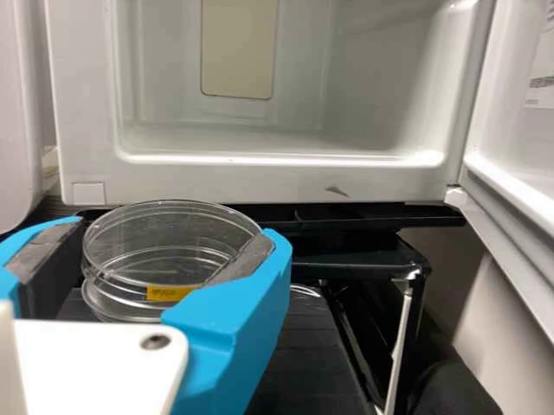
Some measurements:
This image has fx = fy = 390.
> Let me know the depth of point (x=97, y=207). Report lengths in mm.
282mm
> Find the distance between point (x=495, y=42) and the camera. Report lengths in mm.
278mm
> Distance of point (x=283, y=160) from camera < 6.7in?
no
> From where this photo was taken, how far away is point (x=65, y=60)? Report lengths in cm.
24cm
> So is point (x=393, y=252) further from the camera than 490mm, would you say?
no
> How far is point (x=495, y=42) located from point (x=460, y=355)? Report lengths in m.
0.30m
